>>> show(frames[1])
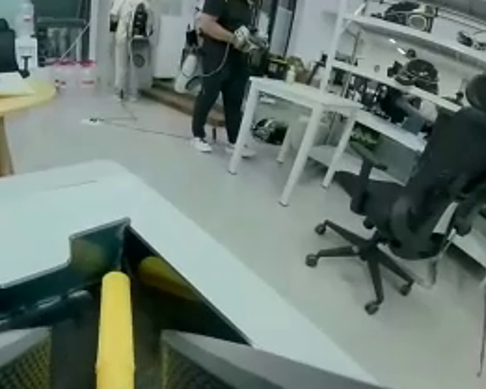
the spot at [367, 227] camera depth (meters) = 1.69
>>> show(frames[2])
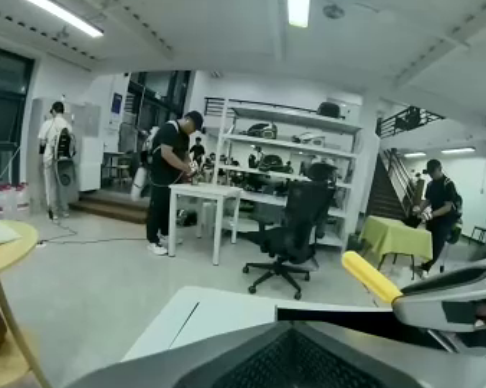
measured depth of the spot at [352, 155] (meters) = 2.68
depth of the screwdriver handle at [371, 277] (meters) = 0.17
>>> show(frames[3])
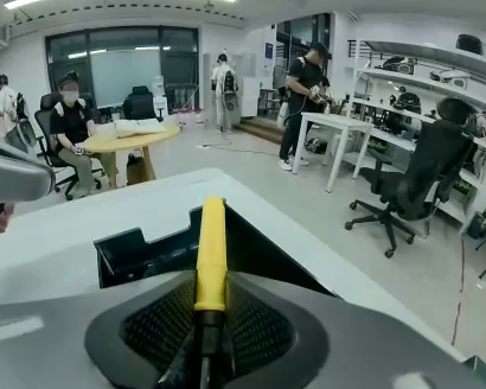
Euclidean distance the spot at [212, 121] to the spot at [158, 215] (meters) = 4.40
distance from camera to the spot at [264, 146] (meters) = 3.20
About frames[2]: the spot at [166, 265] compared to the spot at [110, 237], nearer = spot at [166, 265]
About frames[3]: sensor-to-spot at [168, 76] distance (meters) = 3.66
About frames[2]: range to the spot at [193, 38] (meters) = 3.04
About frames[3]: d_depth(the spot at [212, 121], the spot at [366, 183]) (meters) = 1.95
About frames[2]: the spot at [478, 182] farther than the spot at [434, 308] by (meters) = 3.15
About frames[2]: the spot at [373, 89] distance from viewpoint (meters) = 2.93
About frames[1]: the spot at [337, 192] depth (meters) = 2.66
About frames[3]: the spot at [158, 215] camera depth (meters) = 0.23
